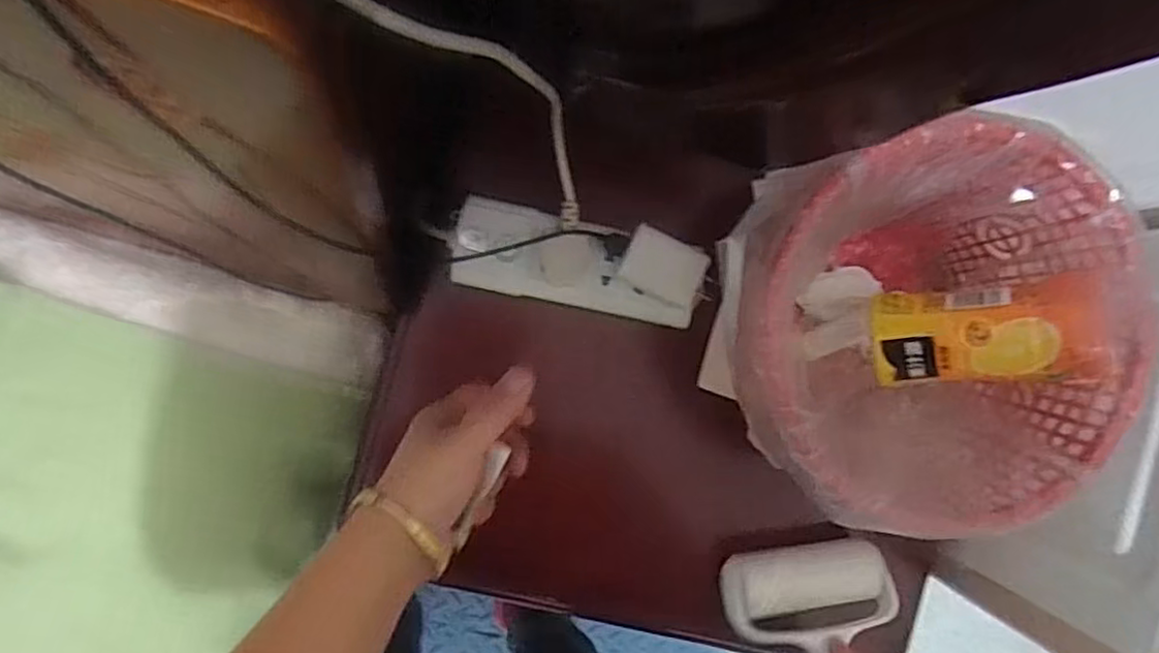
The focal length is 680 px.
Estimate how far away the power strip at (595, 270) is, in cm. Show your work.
Opposite edges: (449, 234), (703, 285)
Real span ≈ 17.3 cm
Span in pixels = sqrt((703 - 449)^2 + (285 - 234)^2) = 259 px
Depth = focal length * real span / span in pixels = 680 * 17.3 / 259 = 45.4 cm
